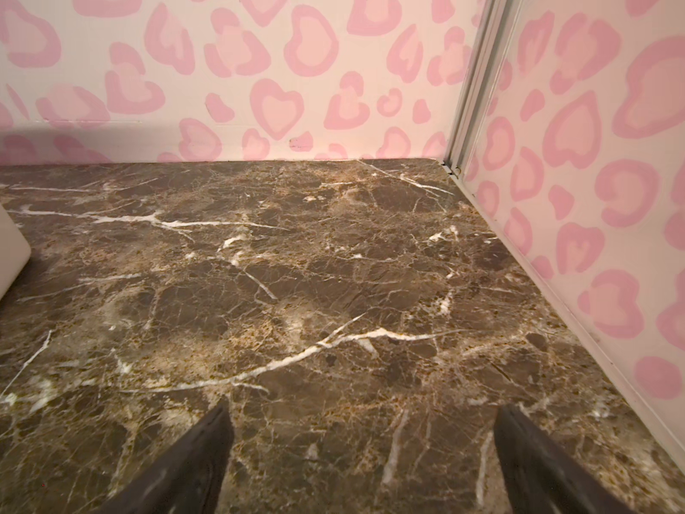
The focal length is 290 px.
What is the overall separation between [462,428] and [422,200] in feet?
0.840

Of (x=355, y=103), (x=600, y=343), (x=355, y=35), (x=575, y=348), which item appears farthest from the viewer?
(x=355, y=103)

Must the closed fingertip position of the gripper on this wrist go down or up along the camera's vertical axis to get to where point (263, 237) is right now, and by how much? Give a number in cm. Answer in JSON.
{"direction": "up", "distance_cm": 7.0}

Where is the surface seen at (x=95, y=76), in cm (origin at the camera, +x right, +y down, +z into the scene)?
(-29.9, -20.6, 37.1)

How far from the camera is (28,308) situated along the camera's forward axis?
0.238m

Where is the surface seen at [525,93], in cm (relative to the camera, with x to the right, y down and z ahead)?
(23.9, -19.9, 35.9)

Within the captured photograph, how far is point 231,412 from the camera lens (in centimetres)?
18.7

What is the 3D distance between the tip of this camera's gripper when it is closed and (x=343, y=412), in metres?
0.104

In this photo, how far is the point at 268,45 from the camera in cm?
37.3

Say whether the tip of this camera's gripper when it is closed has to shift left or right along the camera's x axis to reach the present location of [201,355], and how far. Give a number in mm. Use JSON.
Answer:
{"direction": "left", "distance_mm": 106}

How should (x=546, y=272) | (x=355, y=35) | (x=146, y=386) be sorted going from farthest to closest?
1. (x=355, y=35)
2. (x=546, y=272)
3. (x=146, y=386)

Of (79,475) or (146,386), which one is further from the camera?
(146,386)

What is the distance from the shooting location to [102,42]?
0.353 metres

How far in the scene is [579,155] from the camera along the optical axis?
0.966 feet

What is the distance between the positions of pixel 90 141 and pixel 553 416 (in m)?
0.592

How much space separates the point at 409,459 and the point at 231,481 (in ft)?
0.334

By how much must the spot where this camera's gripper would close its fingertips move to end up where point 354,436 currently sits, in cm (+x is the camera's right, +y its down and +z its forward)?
(0.3, 5.4, 8.4)

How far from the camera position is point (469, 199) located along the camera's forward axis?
0.389 meters

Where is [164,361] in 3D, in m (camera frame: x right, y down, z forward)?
(-0.124, 0.069, 0.210)

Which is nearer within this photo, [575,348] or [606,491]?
[606,491]

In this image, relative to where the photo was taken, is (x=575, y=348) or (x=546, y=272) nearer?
(x=575, y=348)

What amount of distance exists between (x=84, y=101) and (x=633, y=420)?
0.634 meters

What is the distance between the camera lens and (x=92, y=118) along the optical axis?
15.72 inches

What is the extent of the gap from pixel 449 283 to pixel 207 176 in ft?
1.061

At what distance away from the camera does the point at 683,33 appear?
208mm

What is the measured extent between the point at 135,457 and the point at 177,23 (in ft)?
1.348

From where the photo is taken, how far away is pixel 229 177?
386 mm
